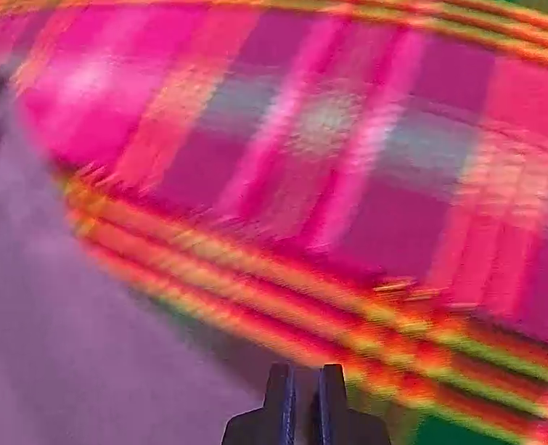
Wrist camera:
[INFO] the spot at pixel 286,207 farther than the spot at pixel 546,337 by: 0.04 metres
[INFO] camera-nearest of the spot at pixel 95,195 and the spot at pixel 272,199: The spot at pixel 272,199
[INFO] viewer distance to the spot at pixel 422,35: 0.15 metres
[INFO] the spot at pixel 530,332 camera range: 0.11 metres
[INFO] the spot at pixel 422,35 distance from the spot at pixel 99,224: 0.14 metres
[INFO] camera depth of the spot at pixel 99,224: 0.17 metres
